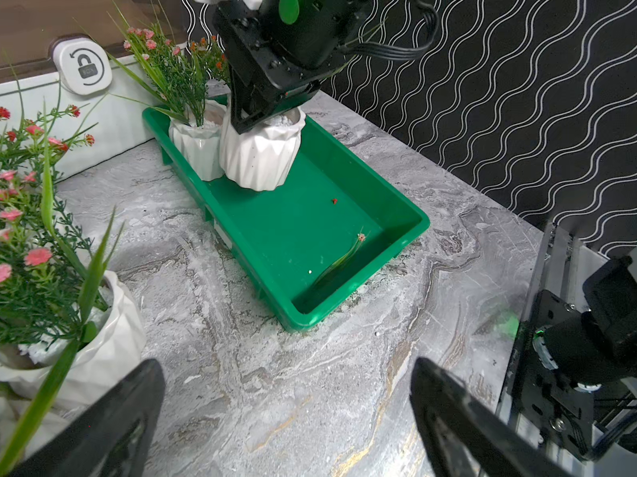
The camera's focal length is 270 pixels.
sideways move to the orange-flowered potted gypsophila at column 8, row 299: Left 15.9 cm.
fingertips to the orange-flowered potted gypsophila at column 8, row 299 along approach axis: 5.5 cm.
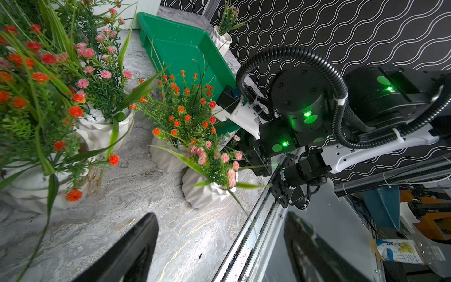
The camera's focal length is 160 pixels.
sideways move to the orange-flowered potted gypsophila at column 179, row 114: Left 6.2 cm.
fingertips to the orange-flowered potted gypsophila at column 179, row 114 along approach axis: 15.2 cm.
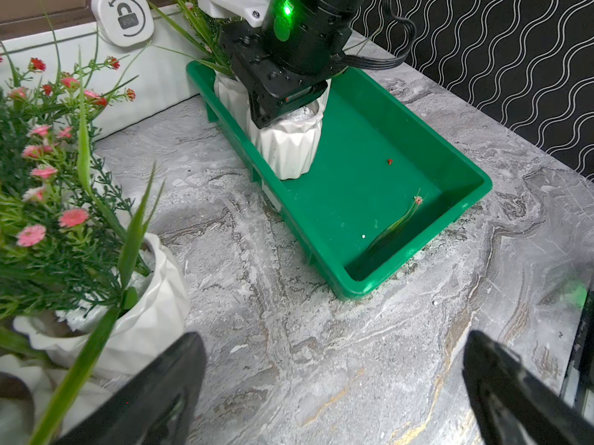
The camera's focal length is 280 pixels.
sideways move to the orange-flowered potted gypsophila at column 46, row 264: Left 15.5 cm.
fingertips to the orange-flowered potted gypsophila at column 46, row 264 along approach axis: 5.5 cm.
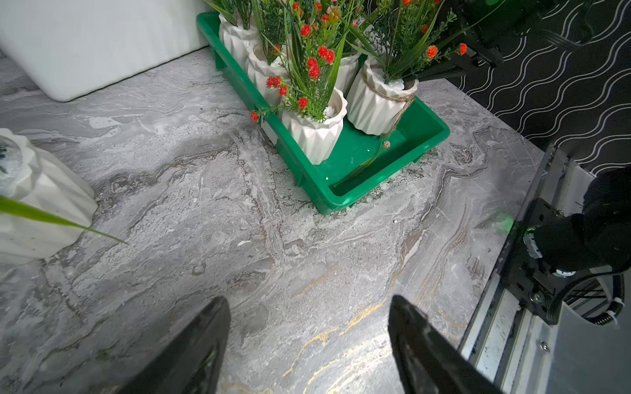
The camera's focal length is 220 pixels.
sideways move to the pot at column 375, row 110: Right 9.6 cm.
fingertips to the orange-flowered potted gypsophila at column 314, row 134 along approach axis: 20.7 cm.
